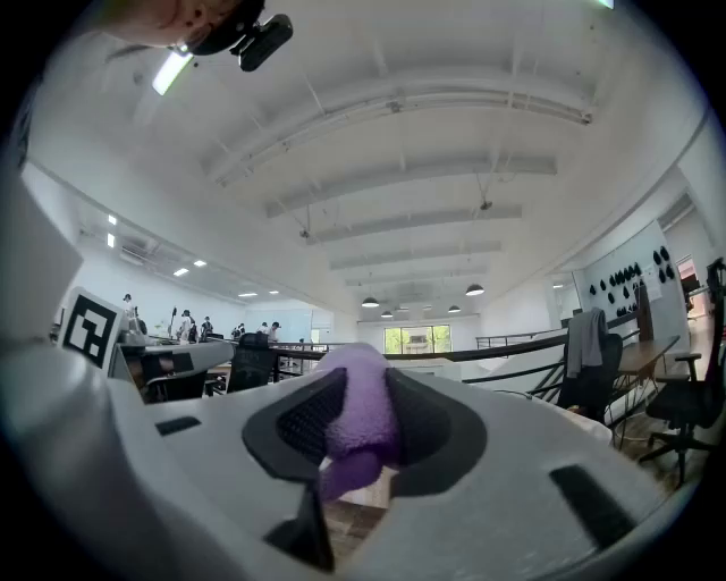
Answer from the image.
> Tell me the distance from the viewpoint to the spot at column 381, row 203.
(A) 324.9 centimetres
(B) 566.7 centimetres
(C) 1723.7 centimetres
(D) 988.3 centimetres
A
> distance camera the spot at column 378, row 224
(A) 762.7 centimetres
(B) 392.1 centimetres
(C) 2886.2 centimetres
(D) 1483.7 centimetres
B
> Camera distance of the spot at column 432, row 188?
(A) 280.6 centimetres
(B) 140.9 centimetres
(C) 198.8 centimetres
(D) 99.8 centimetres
A
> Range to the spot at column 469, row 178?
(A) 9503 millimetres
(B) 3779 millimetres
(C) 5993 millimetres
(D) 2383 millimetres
D
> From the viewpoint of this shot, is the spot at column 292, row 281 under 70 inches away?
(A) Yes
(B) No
B
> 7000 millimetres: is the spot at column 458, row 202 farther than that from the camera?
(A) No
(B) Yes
A
